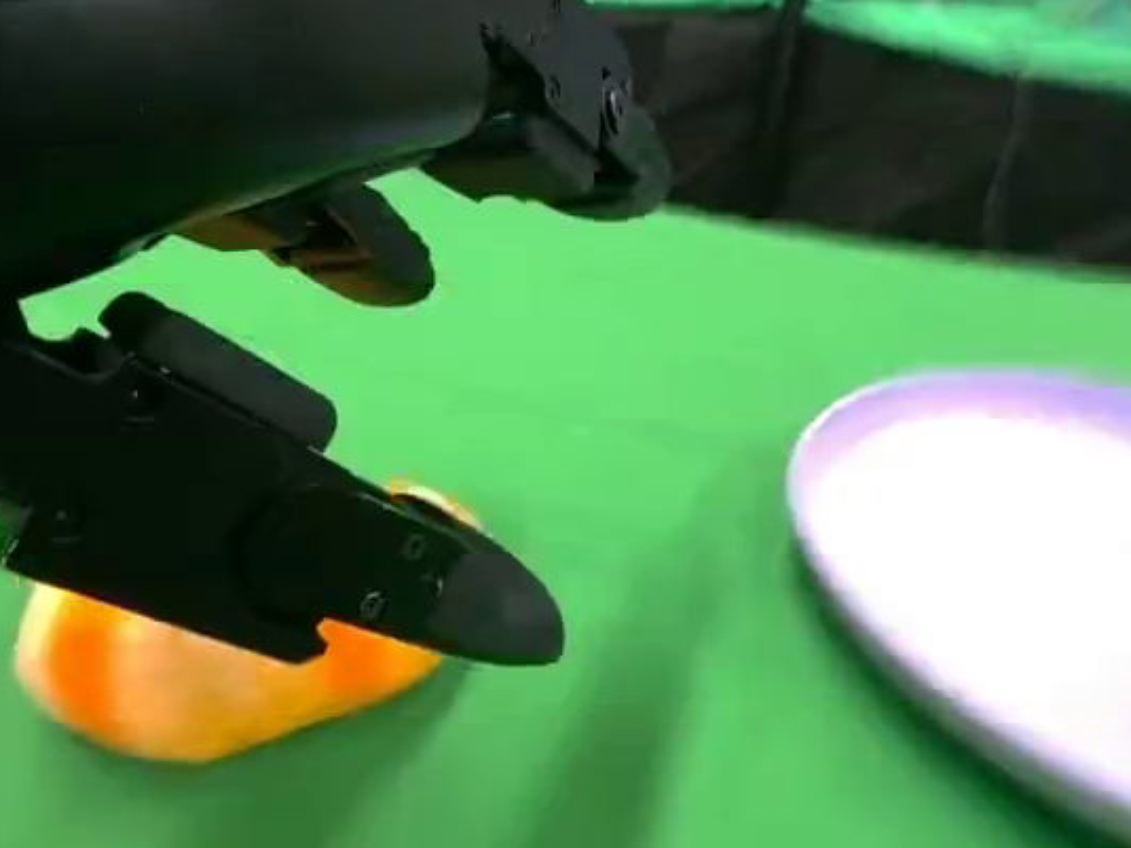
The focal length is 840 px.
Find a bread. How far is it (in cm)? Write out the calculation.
Location: (174, 679)
Edges: (16, 663), (369, 707)
Size in pixels = √((369 − 16)² + (707 − 663)²) = 356 px
Physical size ≈ 7.5 cm
Distance from the camera = focal length × physical size ÷ size in pixels = 840 × 7.5 ÷ 356 = 17.7 cm
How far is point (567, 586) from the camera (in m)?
0.23
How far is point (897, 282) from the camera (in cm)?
44.4
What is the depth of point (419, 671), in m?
0.19
